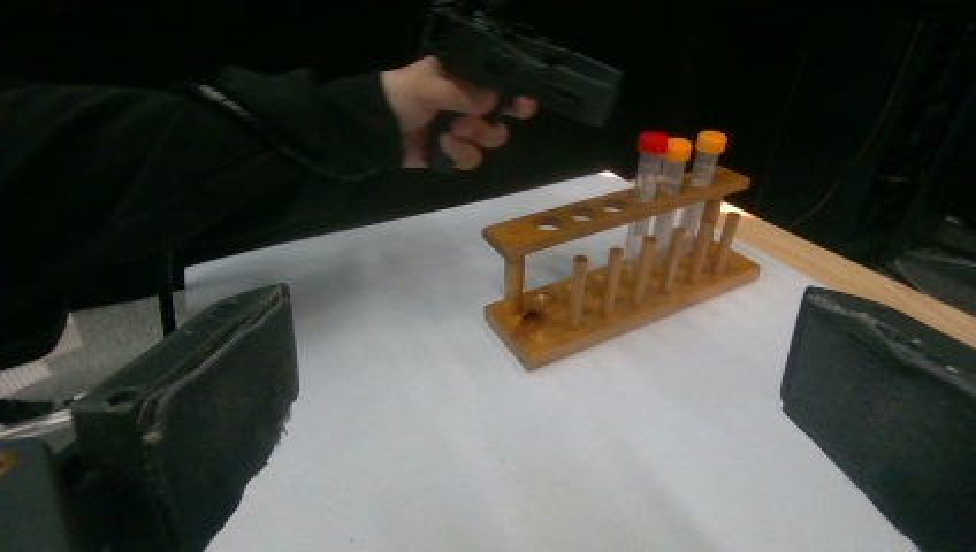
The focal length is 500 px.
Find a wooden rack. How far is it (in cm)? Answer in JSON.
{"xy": [551, 320], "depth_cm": 37.6}
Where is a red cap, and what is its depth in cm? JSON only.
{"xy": [652, 141], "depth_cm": 36.4}
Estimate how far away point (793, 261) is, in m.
0.50
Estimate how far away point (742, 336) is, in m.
0.38
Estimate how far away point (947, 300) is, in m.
1.42
